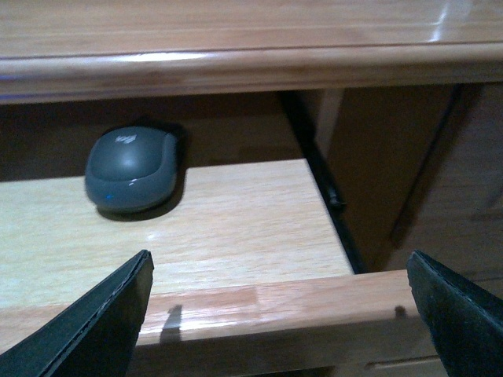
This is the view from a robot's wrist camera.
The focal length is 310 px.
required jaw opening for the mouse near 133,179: 5 centimeters.
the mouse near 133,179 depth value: 18 centimeters.
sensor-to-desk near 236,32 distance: 21 centimeters.
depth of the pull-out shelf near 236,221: 19 centimeters.
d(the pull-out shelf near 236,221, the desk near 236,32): 13 centimeters.
